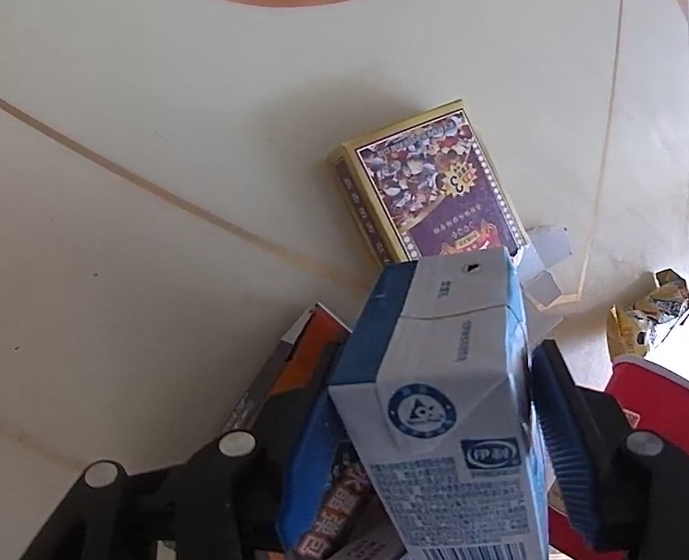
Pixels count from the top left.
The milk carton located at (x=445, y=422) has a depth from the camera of 10 cm.
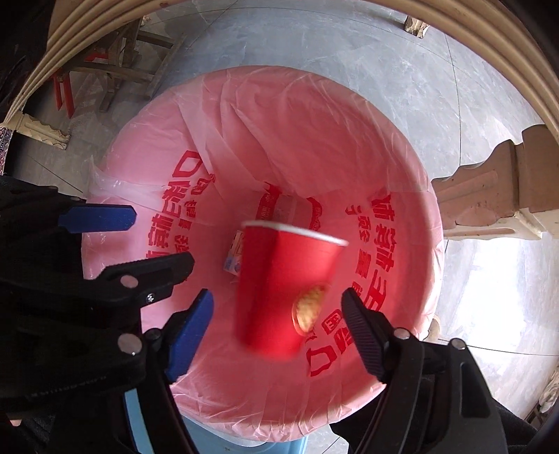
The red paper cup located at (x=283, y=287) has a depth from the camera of 13 cm.
